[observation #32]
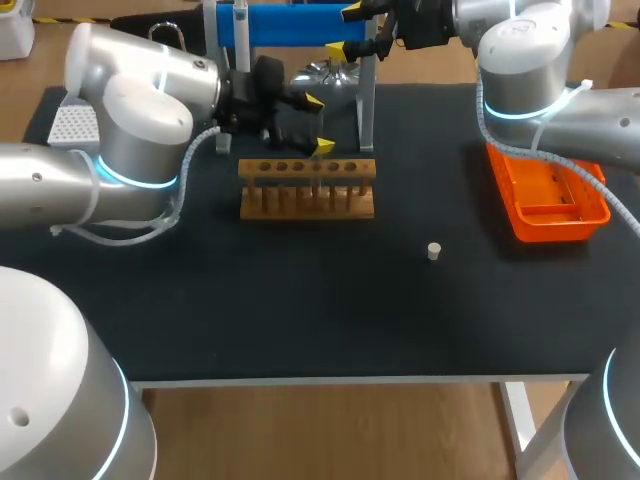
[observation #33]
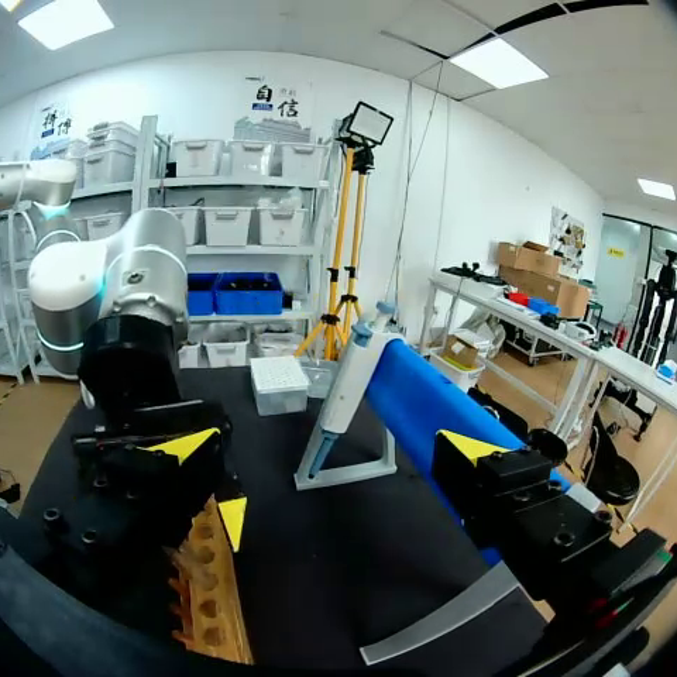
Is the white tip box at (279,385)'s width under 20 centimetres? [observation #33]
Yep

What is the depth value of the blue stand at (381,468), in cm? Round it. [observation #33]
The picture puts the blue stand at (381,468) at a depth of 44 centimetres.

